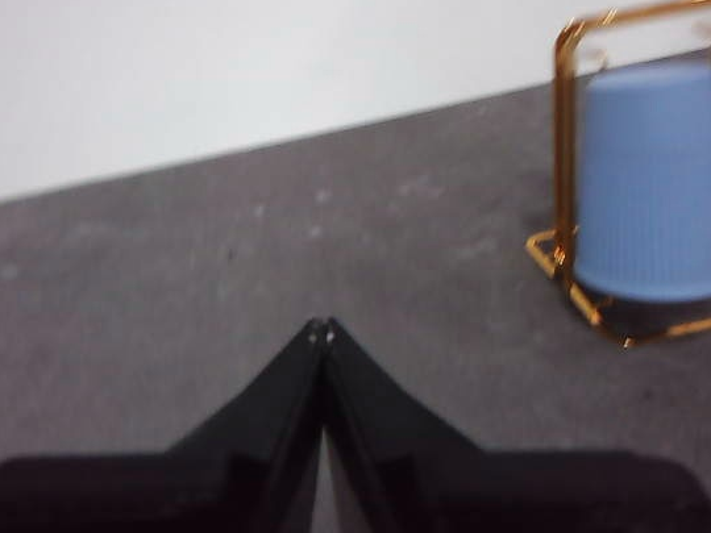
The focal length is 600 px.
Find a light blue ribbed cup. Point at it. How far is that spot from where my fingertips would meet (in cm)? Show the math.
Where the fingertips would meet: at (321, 338), depth: about 13.3 cm
Light blue ribbed cup: at (656, 184), depth: about 28.7 cm
Ahead = object depth - fingertip depth = 28.7 - 13.3 = 15.4 cm
Right of the fingertips: about 16.0 cm
Down from the fingertips: about -4.3 cm
Straight-line distance = sqrt(ahead^2 + right^2 + down^2) = sqrt(15.4^2 + 16.0^2 + (-4.3)^2) = 22.6 cm
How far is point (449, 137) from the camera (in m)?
0.652
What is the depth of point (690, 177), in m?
0.281
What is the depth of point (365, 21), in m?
0.713
